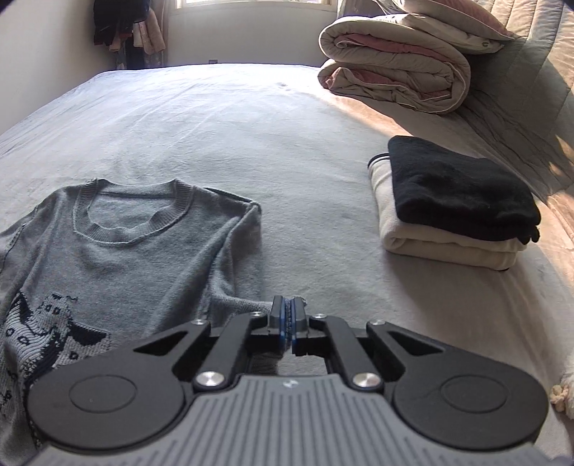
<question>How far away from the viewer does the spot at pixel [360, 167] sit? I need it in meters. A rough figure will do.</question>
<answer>0.38</answer>
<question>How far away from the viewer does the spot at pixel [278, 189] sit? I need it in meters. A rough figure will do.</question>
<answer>0.33</answer>
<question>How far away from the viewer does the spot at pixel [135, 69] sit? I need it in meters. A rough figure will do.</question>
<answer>1.84</answer>
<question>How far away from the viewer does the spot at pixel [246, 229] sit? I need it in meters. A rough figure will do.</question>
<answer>0.25</answer>
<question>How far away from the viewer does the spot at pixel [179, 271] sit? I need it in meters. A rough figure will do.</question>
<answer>0.23</answer>
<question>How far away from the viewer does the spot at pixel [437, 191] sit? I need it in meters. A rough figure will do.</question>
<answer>0.23</answer>
